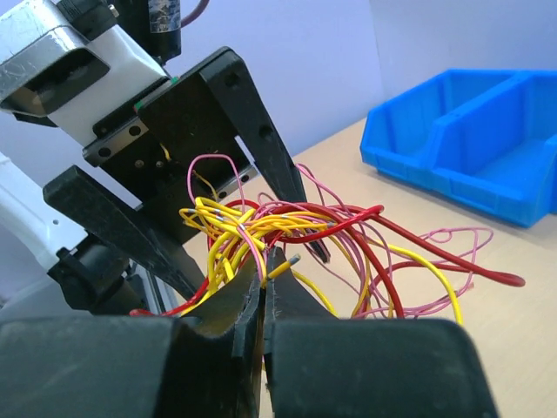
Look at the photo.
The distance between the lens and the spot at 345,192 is 62 centimetres.
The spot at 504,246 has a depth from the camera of 41 centimetres.
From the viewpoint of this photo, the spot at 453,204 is 50 centimetres away.
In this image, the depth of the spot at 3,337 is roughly 3 centimetres.
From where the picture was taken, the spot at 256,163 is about 20 centimetres away.
